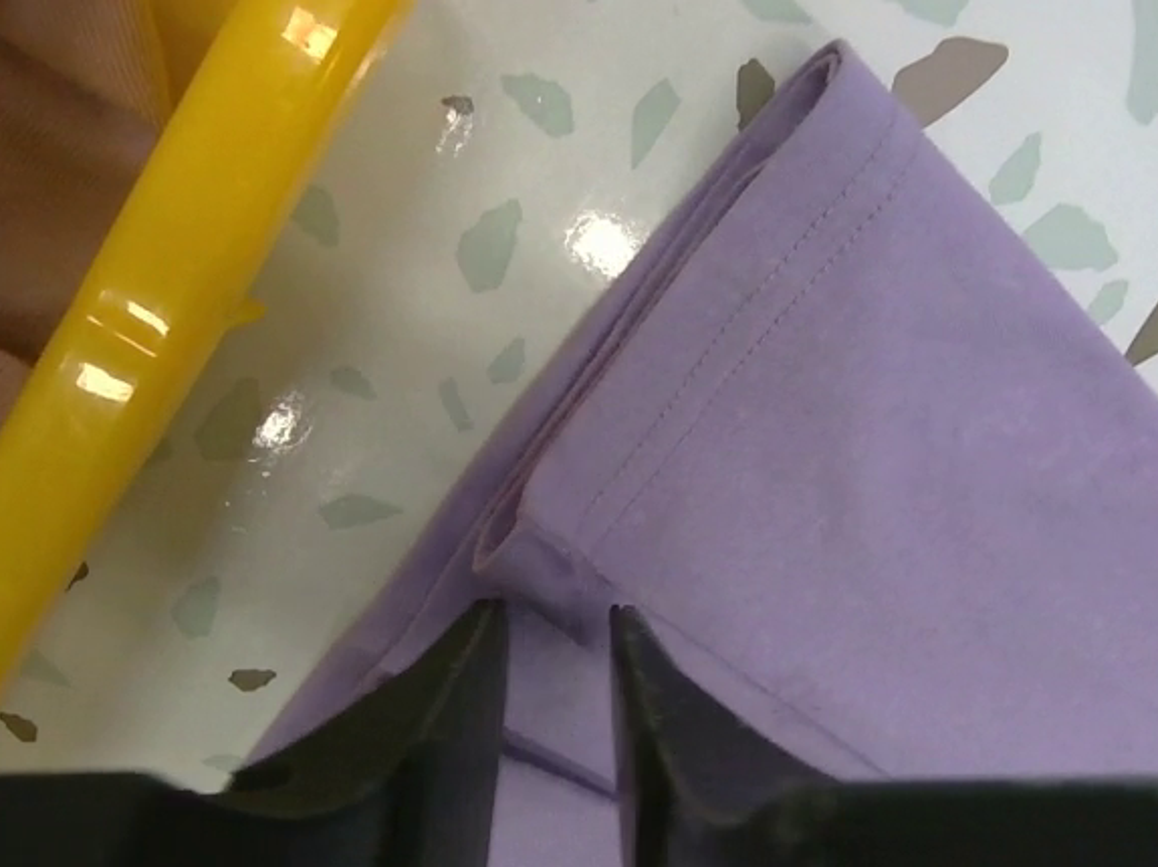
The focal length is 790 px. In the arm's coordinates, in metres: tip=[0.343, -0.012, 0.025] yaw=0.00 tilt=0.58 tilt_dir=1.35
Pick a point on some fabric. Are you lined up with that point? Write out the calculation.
Fabric: pixel (55, 105)
Going straight down, the gripper lands at: (552, 601)
Gap right in the picture ≈ -0.060 m
Gap up in the picture ≈ 0.082 m
Picture right, in the arm's axes = (cos(yaw), sin(yaw)) = (cos(0.00), sin(0.00)) = (1.000, 0.000)
Picture up, in the arm's axes = (-sin(yaw), cos(yaw)) = (0.000, 1.000)
Move = gap right · picture right + gap up · picture up = -0.060 · (1.000, 0.000) + 0.082 · (0.000, 1.000) = (-0.060, 0.082) m
Target = tip + move = (0.343, -0.012) + (-0.060, 0.082) = (0.283, 0.070) m
Length of the move = √((-0.060)² + 0.082²) = 0.102 m
Lined up (within 0.02 m)? 0.102 ≥ 0.02, so no
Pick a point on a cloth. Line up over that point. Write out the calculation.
Cloth: pixel (836, 438)
Going straight down, the gripper lands at: (552, 601)
Gap right in the picture ≈ 0.057 m
Gap up in the picture ≈ 0.032 m
Picture right, in the arm's axes = (cos(yaw), sin(yaw)) = (cos(0.00), sin(0.00)) = (1.000, 0.000)
Picture up, in the arm's axes = (-sin(yaw), cos(yaw)) = (0.000, 1.000)
Move = gap right · picture right + gap up · picture up = 0.057 · (1.000, 0.000) + 0.032 · (0.000, 1.000) = (0.057, 0.032) m
Target = tip + move = (0.343, -0.012) + (0.057, 0.032) = (0.400, 0.020) m
Length of the move = √(0.057² + 0.032²) = 0.065 m
Lined up before moving (within 0.02 m)? 0.065 ≥ 0.02, so no
